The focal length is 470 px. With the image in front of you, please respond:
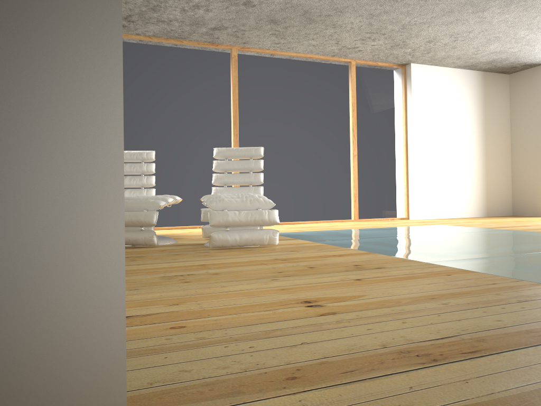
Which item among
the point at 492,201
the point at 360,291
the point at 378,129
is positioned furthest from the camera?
the point at 492,201

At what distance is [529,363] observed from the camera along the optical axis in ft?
3.69

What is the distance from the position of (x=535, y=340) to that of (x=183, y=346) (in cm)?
98

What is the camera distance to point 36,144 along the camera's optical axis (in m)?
0.49

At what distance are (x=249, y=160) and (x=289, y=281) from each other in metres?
3.06

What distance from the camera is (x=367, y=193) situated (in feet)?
23.5

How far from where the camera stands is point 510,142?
8110mm

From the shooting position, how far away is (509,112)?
26.6ft

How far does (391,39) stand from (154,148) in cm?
342

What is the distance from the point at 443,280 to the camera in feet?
7.22

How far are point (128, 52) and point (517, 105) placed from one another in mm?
6356

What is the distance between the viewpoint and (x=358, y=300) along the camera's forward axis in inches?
71.9

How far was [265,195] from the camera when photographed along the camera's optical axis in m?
6.51

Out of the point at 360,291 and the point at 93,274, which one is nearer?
the point at 93,274

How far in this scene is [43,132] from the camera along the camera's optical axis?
49 centimetres

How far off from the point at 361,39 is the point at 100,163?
20.1 ft

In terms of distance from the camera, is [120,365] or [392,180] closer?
[120,365]

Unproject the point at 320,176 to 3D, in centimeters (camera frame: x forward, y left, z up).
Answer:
(684, -74, 18)

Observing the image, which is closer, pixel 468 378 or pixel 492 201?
pixel 468 378

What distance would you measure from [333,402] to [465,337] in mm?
597

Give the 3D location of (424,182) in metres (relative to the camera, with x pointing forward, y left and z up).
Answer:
(7.38, -2.43, 0.10)

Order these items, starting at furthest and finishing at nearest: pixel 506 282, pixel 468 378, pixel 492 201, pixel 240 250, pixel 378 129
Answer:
pixel 492 201, pixel 378 129, pixel 240 250, pixel 506 282, pixel 468 378

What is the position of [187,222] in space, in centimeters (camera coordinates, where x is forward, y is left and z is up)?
(608, 108, -43)
